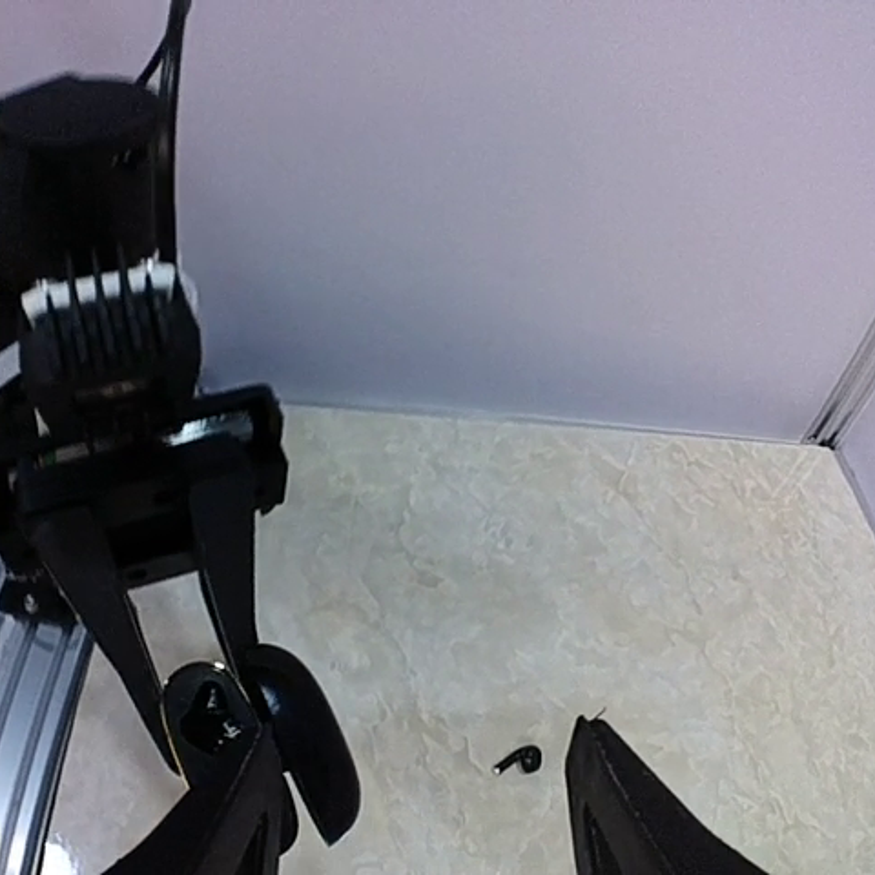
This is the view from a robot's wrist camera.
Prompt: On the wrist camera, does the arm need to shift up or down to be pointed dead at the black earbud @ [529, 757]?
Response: Down

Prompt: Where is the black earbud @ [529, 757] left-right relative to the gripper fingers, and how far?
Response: 2.8 inches to the right

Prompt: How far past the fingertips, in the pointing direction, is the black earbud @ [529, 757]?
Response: 6.9 inches

